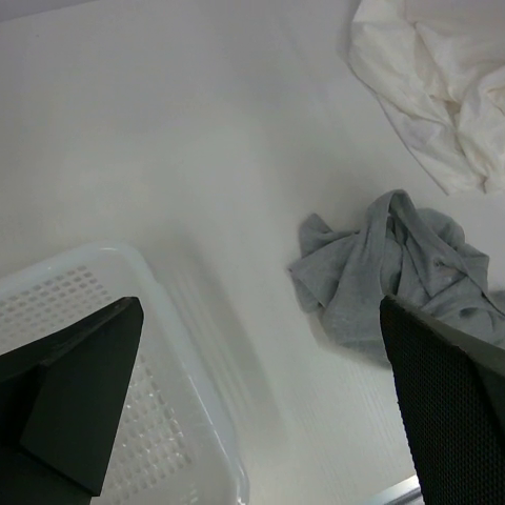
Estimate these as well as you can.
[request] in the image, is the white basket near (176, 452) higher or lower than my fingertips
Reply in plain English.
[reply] In the image, the white basket near (176, 452) appears lower than the fingertips.
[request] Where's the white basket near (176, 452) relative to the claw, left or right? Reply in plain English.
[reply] Left.
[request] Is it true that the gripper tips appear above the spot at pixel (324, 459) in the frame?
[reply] Yes.
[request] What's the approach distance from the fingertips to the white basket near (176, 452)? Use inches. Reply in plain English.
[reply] It's 1.1 inches.
